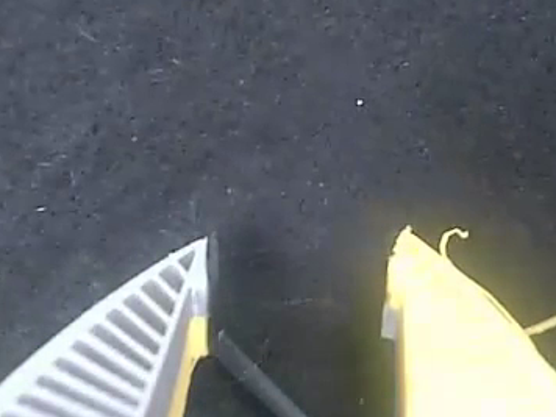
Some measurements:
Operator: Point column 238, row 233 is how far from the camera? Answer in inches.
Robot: Approximately 5.4in.
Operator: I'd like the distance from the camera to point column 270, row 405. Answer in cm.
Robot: Approximately 14.2cm.
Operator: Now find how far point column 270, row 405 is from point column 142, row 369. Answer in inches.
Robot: Approximately 2.1in.
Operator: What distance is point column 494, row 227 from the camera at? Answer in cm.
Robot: Approximately 14.9cm.
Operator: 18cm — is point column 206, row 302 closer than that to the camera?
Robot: Yes.
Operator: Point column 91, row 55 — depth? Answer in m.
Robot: Approximately 0.131m.
